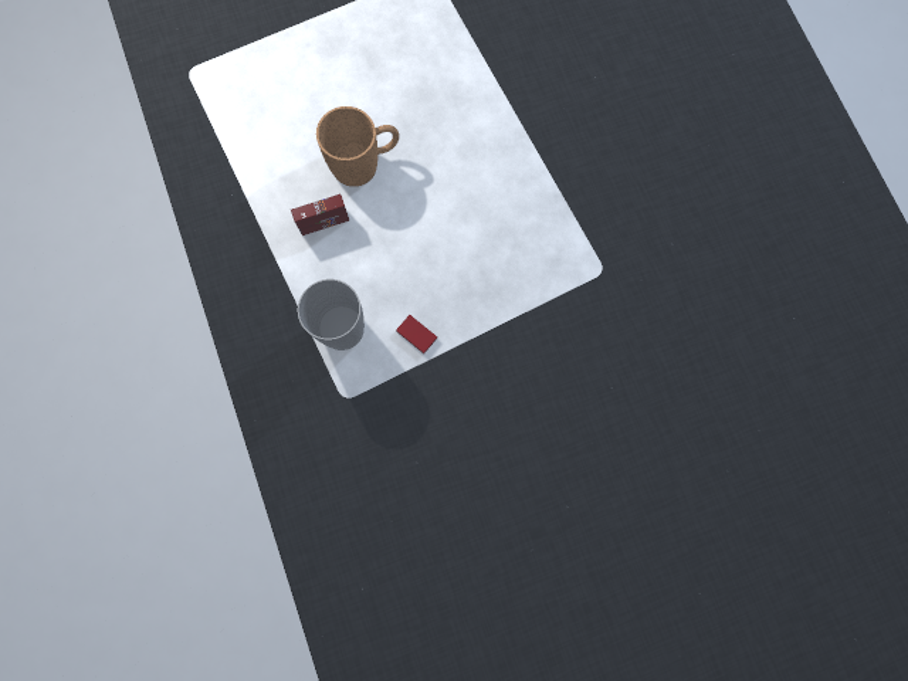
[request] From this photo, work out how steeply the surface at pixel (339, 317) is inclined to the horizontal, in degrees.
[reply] 0
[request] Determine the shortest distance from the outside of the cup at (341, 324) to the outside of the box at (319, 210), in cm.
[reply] 11.6
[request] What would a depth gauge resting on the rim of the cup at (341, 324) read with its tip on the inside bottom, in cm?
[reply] 10.7
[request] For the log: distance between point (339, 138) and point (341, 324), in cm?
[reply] 27.9
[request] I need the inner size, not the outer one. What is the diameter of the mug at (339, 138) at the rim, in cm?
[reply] 7.5
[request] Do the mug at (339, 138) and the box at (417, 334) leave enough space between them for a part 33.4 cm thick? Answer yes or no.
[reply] No.
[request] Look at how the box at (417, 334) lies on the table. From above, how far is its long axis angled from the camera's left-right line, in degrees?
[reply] 39
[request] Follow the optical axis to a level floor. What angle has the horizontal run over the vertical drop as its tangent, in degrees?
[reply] 12
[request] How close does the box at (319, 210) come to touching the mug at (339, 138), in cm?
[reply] 3.1
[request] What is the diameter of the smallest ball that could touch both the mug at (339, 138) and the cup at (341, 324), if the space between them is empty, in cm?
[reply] 17.4
